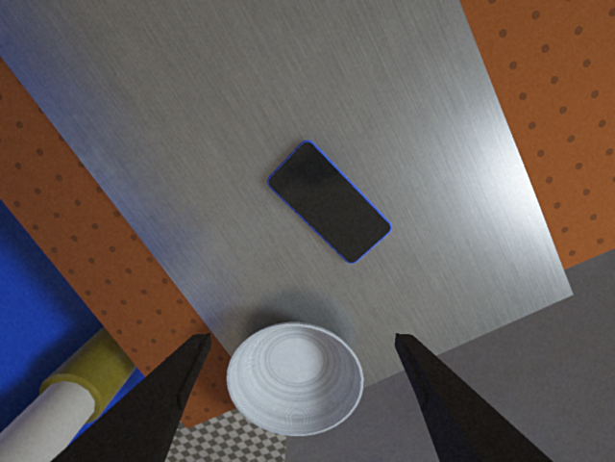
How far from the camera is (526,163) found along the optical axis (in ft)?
1.18

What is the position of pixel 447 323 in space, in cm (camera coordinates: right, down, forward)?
(18.5, 12.3, 42.0)

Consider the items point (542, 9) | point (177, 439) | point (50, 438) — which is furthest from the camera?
point (177, 439)

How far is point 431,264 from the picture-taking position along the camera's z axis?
0.40 meters

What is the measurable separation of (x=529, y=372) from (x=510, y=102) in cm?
54.0

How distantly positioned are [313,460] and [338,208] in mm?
601

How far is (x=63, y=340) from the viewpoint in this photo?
53.8cm

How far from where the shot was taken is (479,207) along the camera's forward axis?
1.227 feet

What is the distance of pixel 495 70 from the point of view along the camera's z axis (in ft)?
1.09

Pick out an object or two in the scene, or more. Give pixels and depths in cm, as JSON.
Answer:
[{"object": "bowl", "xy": [295, 379], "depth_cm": 44.6}, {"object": "phone", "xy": [329, 202], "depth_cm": 36.7}]

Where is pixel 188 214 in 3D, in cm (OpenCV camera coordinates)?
(-14.4, -2.0, 38.3)

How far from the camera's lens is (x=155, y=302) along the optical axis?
0.42 meters

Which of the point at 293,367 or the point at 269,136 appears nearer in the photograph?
the point at 269,136

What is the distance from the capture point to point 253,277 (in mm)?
406

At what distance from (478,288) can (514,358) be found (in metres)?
0.38

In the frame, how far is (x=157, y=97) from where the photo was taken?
346 millimetres

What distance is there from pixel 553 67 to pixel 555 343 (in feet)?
1.84
